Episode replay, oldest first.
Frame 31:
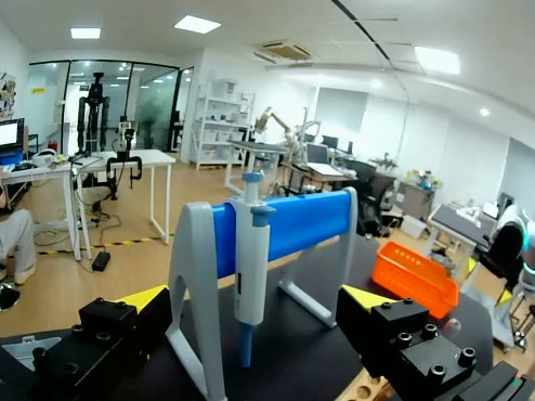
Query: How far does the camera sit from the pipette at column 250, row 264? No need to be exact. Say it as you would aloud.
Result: twenty centimetres
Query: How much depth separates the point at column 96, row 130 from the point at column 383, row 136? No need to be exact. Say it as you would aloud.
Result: two hundred seventy centimetres
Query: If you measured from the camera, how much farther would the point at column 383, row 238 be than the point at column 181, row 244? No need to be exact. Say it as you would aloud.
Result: one hundred ninety centimetres
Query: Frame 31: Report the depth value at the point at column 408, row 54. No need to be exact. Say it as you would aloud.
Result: two hundred twenty-five centimetres
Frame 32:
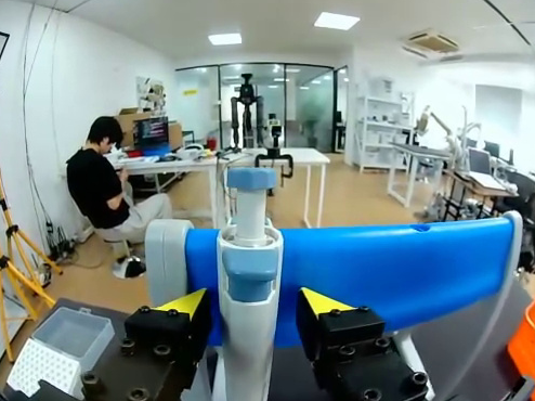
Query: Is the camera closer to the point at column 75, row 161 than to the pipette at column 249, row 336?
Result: no
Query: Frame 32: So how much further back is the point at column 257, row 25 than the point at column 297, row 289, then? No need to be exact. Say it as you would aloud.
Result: two hundred ninety-three centimetres
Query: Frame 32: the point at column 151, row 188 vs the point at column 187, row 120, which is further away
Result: the point at column 187, row 120
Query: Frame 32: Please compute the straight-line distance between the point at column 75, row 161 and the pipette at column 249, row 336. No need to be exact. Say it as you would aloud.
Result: one hundred forty-five centimetres
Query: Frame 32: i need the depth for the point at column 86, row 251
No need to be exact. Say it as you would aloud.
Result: one hundred sixty-three centimetres
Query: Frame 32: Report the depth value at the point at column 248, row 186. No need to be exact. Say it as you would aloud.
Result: eight centimetres
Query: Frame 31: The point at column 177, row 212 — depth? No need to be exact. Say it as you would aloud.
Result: two hundred forty-four centimetres
